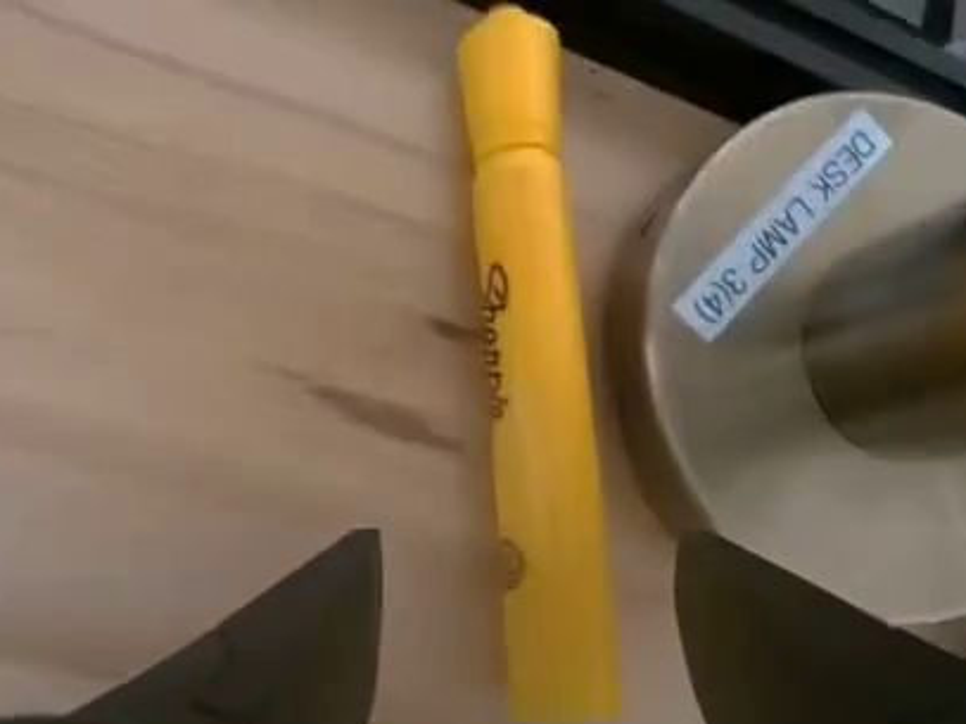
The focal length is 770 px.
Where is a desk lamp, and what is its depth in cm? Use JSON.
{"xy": [850, 335], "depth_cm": 12.9}
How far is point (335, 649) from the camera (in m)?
0.078
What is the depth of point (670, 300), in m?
0.140
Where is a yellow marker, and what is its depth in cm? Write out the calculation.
Location: (530, 357)
Edge pixels: (488, 368), (588, 360)
Size in the image = sqrt((588 - 488)^2 + (368 - 360)^2) = 100 px
Actual size: about 1.7 cm
Depth = focal length * actual size / size in the image = 770 * 1.7 / 100 = 13.1 cm
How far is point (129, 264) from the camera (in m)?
0.131
